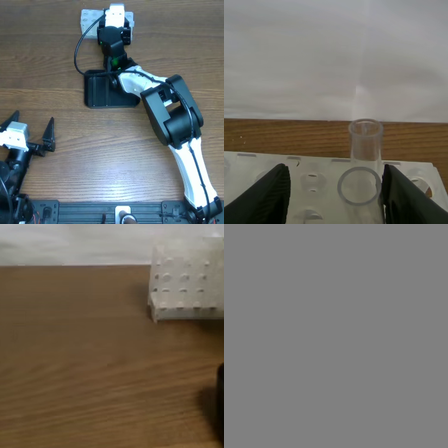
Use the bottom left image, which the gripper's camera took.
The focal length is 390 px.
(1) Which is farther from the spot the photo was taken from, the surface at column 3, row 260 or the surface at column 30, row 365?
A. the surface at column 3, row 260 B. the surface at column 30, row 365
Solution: A. the surface at column 3, row 260
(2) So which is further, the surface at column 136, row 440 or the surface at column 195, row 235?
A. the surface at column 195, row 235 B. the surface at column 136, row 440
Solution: A. the surface at column 195, row 235
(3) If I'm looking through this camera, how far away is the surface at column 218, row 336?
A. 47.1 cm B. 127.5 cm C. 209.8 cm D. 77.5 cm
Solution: A. 47.1 cm
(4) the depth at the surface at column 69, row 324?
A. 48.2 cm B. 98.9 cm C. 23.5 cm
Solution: A. 48.2 cm
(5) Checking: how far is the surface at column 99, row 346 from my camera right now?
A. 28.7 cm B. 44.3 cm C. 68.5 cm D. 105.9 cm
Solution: B. 44.3 cm
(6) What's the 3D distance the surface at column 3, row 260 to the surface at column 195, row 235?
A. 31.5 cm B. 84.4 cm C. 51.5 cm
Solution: A. 31.5 cm
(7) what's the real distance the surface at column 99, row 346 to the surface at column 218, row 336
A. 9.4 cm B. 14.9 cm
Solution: B. 14.9 cm
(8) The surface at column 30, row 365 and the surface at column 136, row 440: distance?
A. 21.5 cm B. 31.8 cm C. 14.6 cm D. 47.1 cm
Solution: C. 14.6 cm
